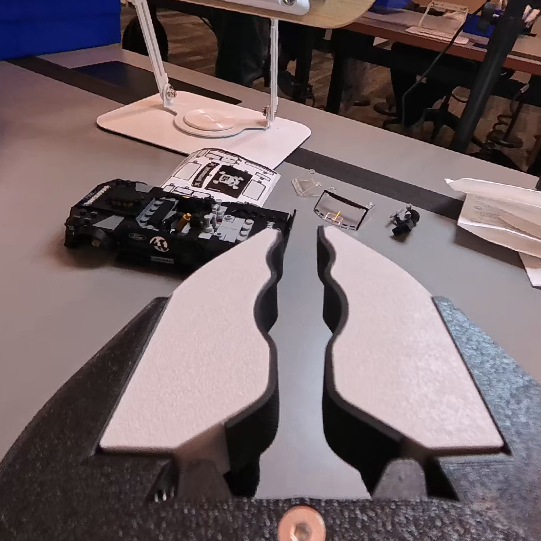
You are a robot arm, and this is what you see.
Give the depth of point 349,95 relative to the camera. Tell me briefly.
Answer:
I'd say 234.6 centimetres.
Please estimate how far point 482,34 lies from point 349,95. Tell me briefly.
Answer:
I'd say 95.6 centimetres.
Please tell me the depth of point 504,295 as seen from the camera. Tell me briefly.
Answer:
That's 30.2 centimetres.
